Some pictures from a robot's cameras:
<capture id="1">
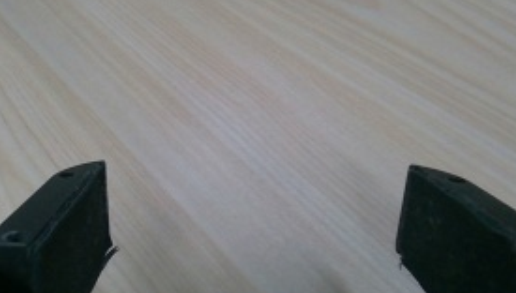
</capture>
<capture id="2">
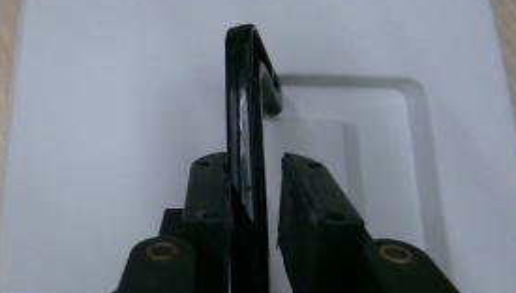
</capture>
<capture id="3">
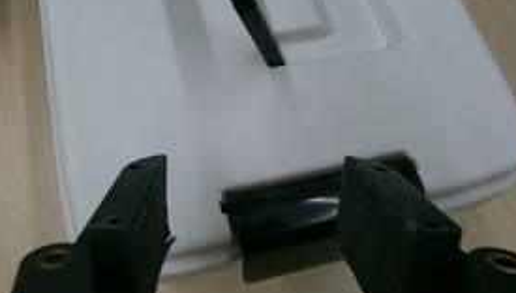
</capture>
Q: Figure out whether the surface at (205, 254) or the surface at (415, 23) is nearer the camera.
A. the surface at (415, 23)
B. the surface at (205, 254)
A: B
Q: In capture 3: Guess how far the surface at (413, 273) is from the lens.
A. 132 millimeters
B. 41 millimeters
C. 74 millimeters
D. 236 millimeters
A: C
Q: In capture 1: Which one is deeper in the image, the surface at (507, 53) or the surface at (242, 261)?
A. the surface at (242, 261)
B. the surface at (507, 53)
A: B
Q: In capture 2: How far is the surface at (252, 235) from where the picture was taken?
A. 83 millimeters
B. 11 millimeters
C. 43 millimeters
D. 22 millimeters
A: A
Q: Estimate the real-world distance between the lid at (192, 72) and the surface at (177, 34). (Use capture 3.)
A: 19 millimeters.
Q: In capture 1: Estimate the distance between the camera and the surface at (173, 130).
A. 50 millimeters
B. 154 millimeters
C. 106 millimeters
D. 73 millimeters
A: B
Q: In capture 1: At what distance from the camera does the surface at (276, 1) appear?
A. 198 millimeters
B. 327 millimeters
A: A
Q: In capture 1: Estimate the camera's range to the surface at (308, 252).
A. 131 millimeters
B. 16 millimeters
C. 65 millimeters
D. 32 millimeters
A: A
